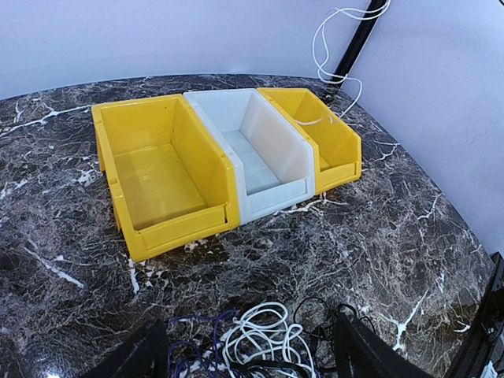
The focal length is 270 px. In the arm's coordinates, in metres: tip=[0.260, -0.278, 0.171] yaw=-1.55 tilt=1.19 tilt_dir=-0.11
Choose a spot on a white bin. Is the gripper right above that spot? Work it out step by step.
White bin: at (270, 155)
Where the gripper would land: (196, 367)
Gap right in the image ≈ 0.078 m
Gap up in the image ≈ 0.282 m
Image right, in the arm's axes = (cos(yaw), sin(yaw)) = (cos(-1.55), sin(-1.55)) = (0.021, -1.000)
Image up, in the arm's axes = (-sin(yaw), cos(yaw)) = (1.000, 0.021)
Move = gap right × image right + gap up × image up = 0.078 × (0.021, -1.000) + 0.282 × (1.000, 0.021) = (0.284, -0.072) m
Target = tip + move = (0.260, -0.278) + (0.284, -0.072) = (0.544, -0.350) m
Distance to move = √(0.284² + (-0.072)²) = 0.293 m
Lined up (within 0.02 m)? 0.293 ≥ 0.02, so no
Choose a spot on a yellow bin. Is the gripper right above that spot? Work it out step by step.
Yellow bin: at (170, 176)
Where the gripper would land: (196, 367)
Gap right in the image ≈ -0.054 m
Gap up in the image ≈ 0.219 m
Image right, in the arm's axes = (cos(yaw), sin(yaw)) = (cos(-1.55), sin(-1.55)) = (0.021, -1.000)
Image up, in the arm's axes = (-sin(yaw), cos(yaw)) = (1.000, 0.021)
Move = gap right × image right + gap up × image up = -0.054 × (0.021, -1.000) + 0.219 × (1.000, 0.021) = (0.218, 0.059) m
Target = tip + move = (0.260, -0.278) + (0.218, 0.059) = (0.478, -0.219) m
Distance to move = √(0.218² + 0.059²) = 0.226 m
Lined up (within 0.02 m)? 0.226 ≥ 0.02, so no
